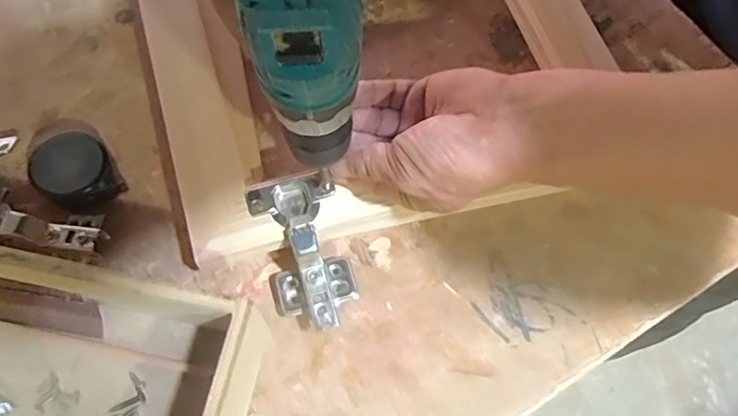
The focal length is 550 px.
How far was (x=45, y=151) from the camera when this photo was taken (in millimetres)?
410

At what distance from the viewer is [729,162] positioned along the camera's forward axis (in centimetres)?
26.7

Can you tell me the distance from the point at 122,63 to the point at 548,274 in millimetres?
392

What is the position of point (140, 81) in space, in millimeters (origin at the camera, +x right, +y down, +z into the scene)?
(-193, -107, 468)

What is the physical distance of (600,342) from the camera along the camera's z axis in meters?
0.40

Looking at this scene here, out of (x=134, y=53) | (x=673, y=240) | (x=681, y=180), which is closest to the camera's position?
(x=681, y=180)

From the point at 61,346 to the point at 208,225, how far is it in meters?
0.13

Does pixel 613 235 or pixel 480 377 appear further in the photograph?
pixel 613 235

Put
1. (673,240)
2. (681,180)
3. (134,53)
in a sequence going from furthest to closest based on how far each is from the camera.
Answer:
(134,53) → (673,240) → (681,180)

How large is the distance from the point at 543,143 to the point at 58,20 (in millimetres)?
431

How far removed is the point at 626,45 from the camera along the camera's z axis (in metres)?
0.51

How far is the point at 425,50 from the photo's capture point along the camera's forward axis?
49.7cm

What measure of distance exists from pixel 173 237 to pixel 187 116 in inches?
3.59

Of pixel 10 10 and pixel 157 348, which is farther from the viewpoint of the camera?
pixel 10 10

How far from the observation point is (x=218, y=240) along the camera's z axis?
0.37 m

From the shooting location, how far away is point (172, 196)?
431mm

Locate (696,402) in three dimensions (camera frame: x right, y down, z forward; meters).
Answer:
(0.688, 0.409, 1.162)

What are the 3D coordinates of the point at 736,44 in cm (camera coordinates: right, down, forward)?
(31.9, -14.2, 48.1)

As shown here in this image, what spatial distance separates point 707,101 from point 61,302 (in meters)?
0.41

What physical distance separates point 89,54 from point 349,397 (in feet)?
1.17

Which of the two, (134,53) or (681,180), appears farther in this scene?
(134,53)

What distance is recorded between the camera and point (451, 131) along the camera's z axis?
311mm

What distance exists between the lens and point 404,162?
1.070 feet
